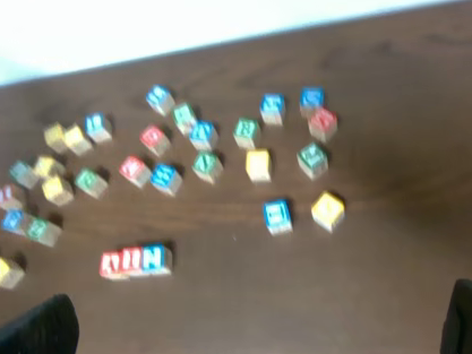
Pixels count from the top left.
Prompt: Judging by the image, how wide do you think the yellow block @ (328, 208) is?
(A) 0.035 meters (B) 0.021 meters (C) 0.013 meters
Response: A

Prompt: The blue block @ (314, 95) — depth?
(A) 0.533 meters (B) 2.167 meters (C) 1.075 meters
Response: A

